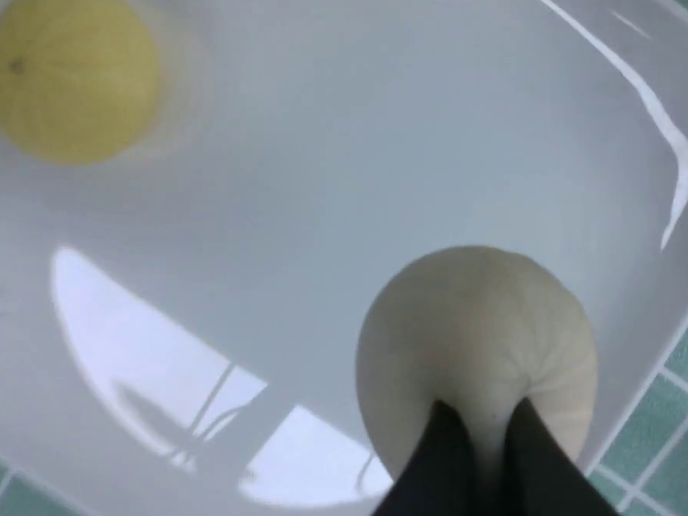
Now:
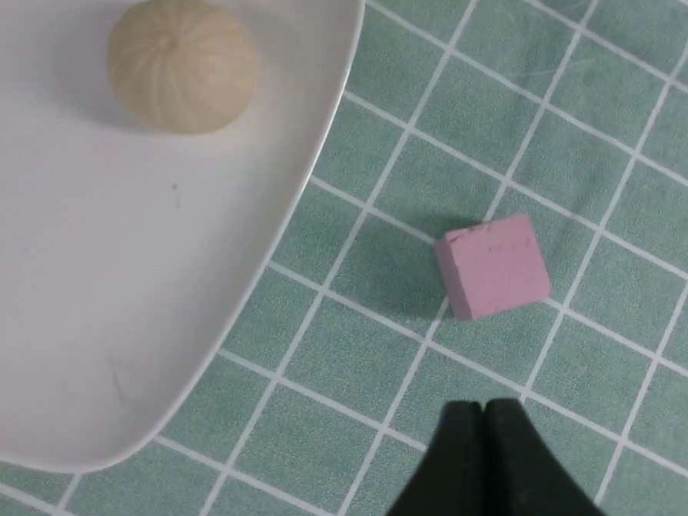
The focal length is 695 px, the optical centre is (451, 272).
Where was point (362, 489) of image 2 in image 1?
out of view
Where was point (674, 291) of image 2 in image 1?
out of view
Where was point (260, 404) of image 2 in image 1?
out of view
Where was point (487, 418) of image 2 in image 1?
on the gripper
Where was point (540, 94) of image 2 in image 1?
out of view
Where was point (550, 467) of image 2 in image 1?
on the gripper
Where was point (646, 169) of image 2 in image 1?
out of view
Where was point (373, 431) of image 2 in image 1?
out of view
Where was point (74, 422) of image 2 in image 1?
out of view
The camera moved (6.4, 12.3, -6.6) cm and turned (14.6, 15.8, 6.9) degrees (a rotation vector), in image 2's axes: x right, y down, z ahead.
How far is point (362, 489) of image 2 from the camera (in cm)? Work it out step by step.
Match in image 1: out of view, so can't triangulate
Depth ~ 28.6 cm
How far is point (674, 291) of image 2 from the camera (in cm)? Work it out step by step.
Match in image 1: out of view, so can't triangulate
Depth ~ 31.5 cm
